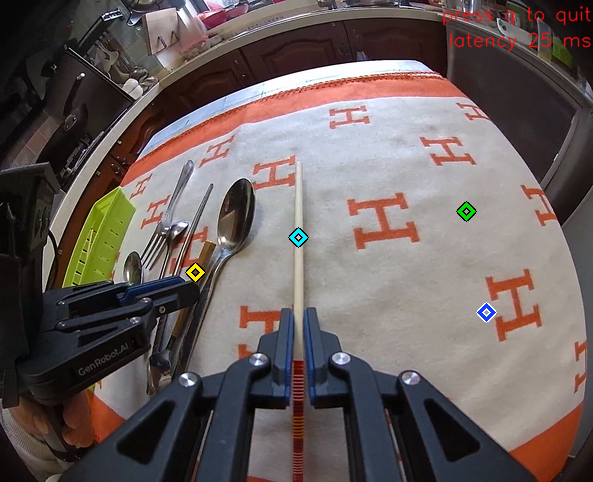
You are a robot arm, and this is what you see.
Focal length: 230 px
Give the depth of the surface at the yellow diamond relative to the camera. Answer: 17.5 centimeters.
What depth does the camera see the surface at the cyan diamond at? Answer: 15.3 centimeters.
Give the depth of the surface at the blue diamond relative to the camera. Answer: 10.4 centimeters.
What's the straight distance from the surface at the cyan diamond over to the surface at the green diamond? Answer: 13.1 centimeters.
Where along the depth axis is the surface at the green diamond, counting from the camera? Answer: 13.6 centimeters.
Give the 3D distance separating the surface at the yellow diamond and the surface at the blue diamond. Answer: 21.8 centimeters.
